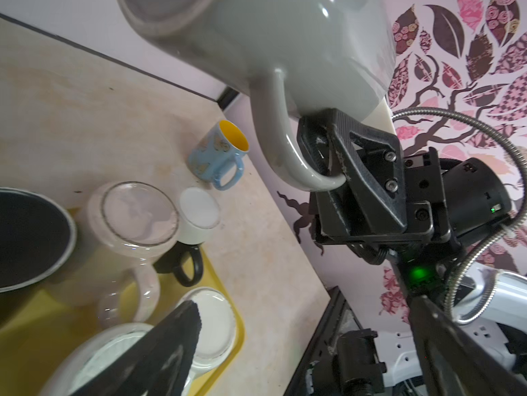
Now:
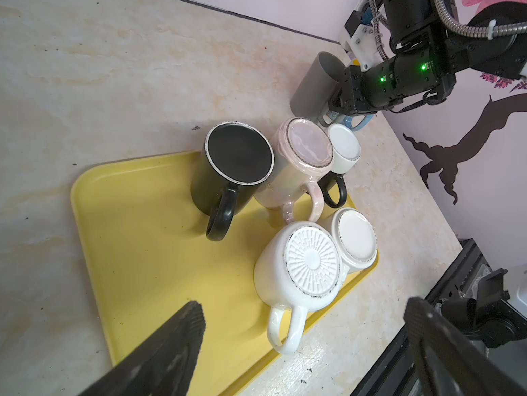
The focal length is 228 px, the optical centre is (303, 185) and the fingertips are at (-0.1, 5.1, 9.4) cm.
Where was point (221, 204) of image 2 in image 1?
out of view
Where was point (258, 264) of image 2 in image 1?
out of view
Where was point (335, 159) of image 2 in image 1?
[183, 230]
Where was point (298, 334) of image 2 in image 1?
out of view
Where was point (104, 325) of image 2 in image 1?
out of view
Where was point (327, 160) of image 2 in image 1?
[166, 234]
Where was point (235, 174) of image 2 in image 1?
out of view
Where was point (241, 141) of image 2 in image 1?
[7, 219]
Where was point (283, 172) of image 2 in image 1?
[96, 256]
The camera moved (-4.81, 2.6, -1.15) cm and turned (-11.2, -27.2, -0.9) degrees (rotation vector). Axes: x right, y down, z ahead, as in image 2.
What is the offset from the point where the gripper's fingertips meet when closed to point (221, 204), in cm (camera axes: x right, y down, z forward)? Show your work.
Match in image 1: out of view, so can't triangulate
Estimated depth ≈ 23.7 cm
Right of the camera ≈ -8.6 cm
Down from the camera ≈ 1.8 cm
Offset = (right, down, depth) - fingertips = (-8.6, 1.8, 23.7) - (-0.1, 5.1, 9.4) = (-8.5, -3.3, 14.3) cm
Is that point where the fingertips would close? no
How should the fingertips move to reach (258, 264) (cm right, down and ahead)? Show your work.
Match in image 1: out of view, so can't triangulate
Estimated depth ≈ 29.0 cm
Right of the camera ≈ -5.7 cm
Down from the camera ≈ 9.4 cm
Offset = (right, down, depth) - fingertips = (-5.7, 9.4, 29.0) - (-0.1, 5.1, 9.4) = (-5.6, 4.3, 19.6) cm
Is that point where the fingertips would close? no
